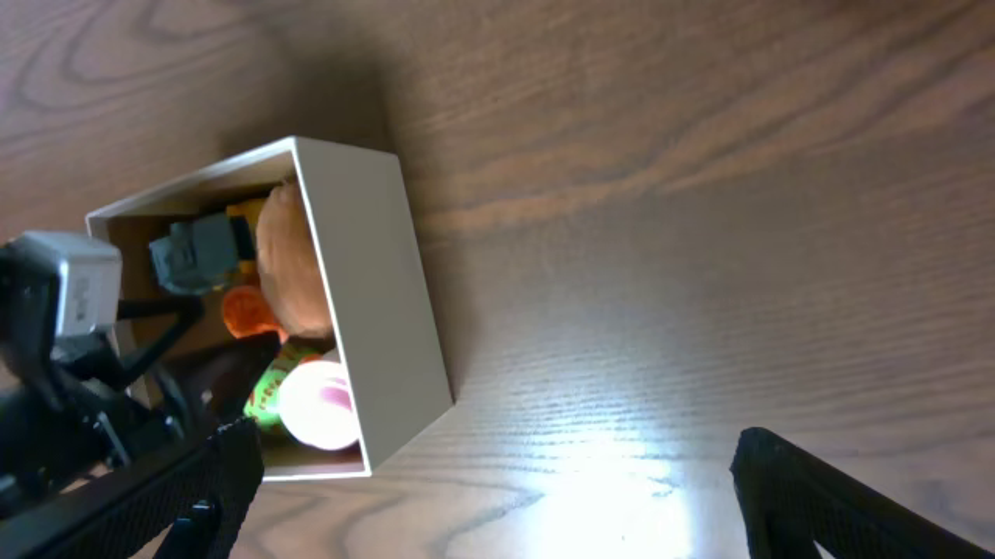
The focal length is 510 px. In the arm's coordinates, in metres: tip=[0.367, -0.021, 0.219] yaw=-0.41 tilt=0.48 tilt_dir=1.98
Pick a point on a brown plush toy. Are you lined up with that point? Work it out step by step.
Brown plush toy: pixel (291, 284)
Where the gripper would land: (629, 296)
Error right in the image: about -0.182 m
Error up in the image: about 0.008 m
Image right, in the arm's axes = (cos(yaw), sin(yaw)) = (cos(-0.41), sin(-0.41)) = (0.917, -0.399)
Image up, in the arm's axes = (-sin(yaw), cos(yaw)) = (0.399, 0.917)
Move = error right * image right + error up * image up = -0.182 * (0.917, -0.399) + 0.008 * (0.399, 0.917) = (-0.164, 0.080) m
New position = tip + move = (0.367, -0.021) + (-0.164, 0.080) = (0.203, 0.059) m
Distance to move = sqrt((-0.164)^2 + 0.080^2) = 0.182 m
Lined up (within 0.02 m)? 0.182 >= 0.02, so no
